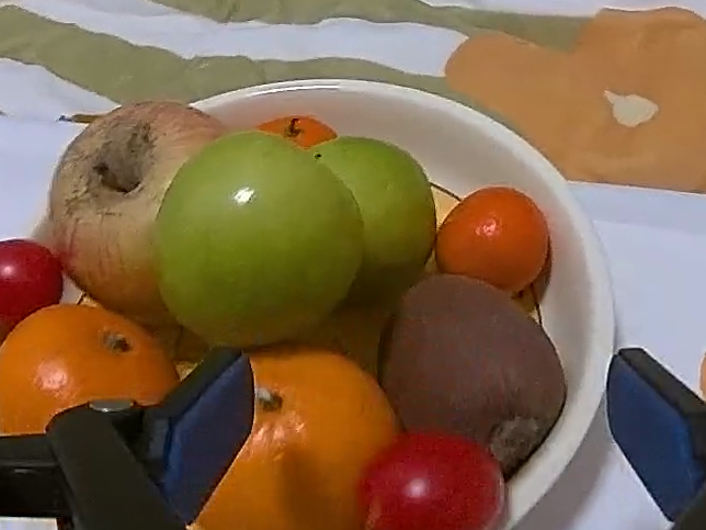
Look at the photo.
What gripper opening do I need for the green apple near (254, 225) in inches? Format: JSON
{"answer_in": 2.1}
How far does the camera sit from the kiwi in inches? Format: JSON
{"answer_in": 8.2}
